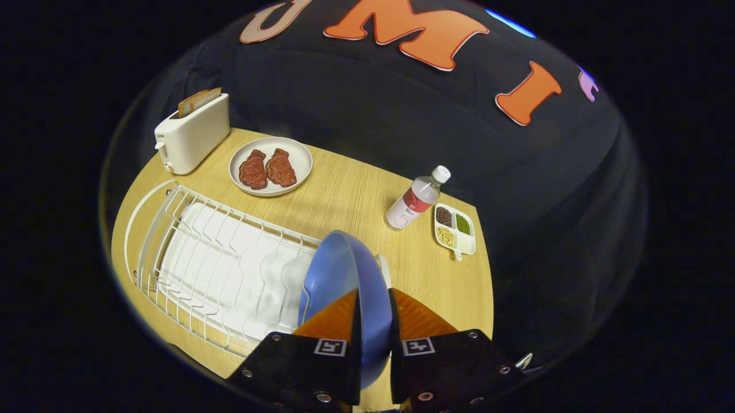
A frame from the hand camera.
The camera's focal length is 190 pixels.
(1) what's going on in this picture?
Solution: a gripper is at a table with a blue dish in its jaws, next to a white wire dish rack, a toaster, a plate of meat, a bottle and a small divided dish.
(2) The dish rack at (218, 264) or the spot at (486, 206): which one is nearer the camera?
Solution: The dish rack at (218, 264).
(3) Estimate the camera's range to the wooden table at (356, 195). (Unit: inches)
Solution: 16.6 in.
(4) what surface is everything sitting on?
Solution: a light wooden table
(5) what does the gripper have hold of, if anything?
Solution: a blue plate or bowl
